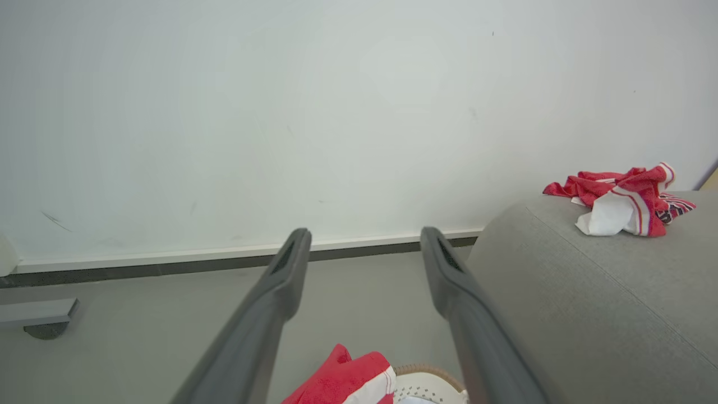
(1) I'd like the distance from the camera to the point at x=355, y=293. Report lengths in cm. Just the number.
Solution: 71
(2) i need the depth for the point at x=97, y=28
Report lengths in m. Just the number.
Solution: 0.39
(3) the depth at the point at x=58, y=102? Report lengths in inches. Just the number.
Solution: 17
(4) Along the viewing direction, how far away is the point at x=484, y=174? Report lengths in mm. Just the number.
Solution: 775
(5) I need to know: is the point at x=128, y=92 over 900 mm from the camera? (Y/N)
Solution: N
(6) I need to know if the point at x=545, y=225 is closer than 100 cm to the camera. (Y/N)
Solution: Y
